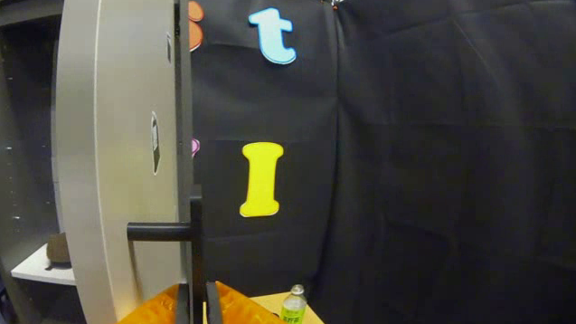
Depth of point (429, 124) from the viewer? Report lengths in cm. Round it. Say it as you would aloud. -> ninety-one centimetres
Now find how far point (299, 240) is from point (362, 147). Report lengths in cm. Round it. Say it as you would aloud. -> fifty-one centimetres
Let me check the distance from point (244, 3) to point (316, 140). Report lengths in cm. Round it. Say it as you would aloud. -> sixty-nine centimetres
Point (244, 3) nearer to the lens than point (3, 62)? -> nope
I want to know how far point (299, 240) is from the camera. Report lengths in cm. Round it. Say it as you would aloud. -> one hundred twenty-four centimetres
